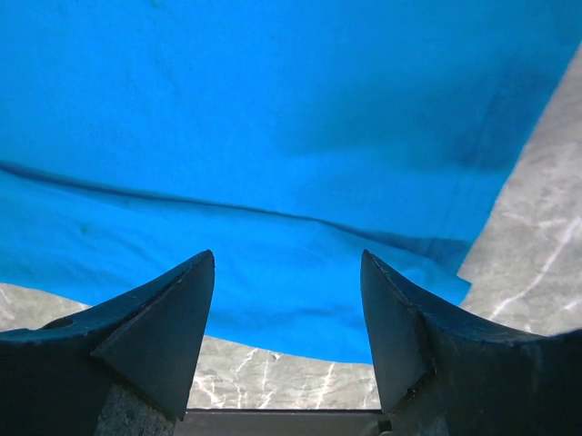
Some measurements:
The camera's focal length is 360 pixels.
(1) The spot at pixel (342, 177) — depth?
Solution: 197 millimetres.
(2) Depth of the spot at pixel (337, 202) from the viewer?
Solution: 205 millimetres.
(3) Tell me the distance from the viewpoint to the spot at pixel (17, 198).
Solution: 232 millimetres.
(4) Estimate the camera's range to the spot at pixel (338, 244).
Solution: 217 millimetres.
